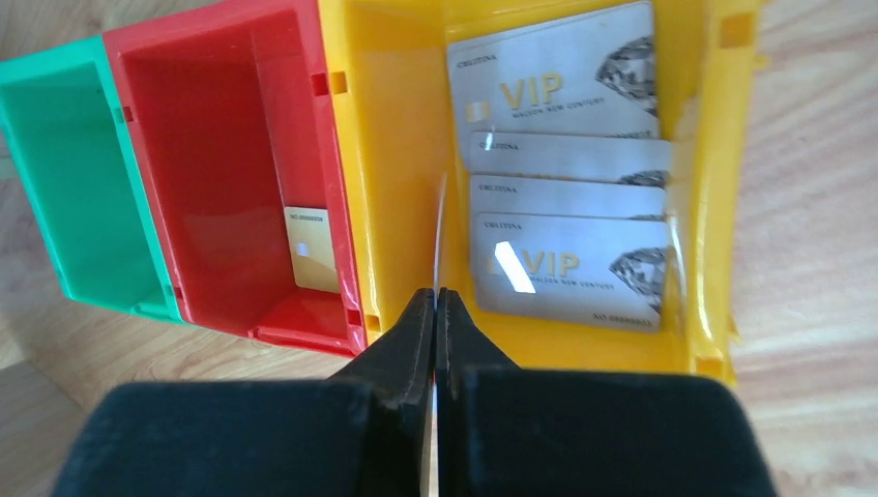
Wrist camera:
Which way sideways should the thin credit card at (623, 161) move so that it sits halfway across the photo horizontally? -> left
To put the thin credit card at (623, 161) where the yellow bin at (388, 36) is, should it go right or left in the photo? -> left
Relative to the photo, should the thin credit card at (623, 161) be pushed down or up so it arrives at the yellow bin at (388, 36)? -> up
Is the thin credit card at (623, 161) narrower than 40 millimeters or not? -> yes
